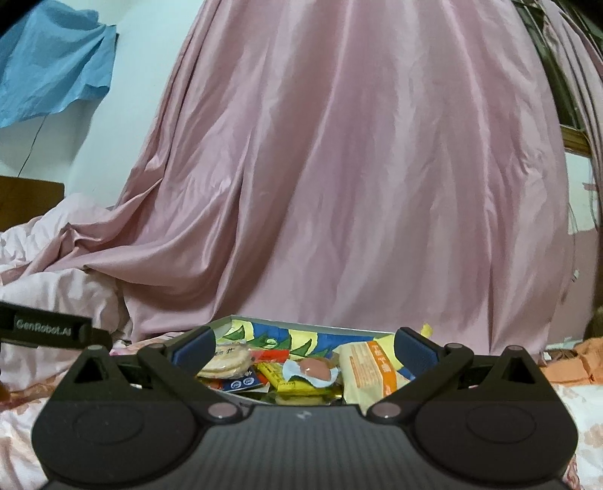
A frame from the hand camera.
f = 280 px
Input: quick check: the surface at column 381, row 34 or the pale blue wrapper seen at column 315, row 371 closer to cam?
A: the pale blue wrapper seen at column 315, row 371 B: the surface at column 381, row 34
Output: A
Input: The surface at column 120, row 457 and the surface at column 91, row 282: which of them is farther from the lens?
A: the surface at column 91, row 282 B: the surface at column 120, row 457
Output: A
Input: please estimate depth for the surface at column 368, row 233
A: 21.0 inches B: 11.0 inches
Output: A
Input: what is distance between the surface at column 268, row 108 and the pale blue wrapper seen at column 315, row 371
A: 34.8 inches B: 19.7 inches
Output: B
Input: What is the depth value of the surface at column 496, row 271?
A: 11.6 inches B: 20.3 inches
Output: B
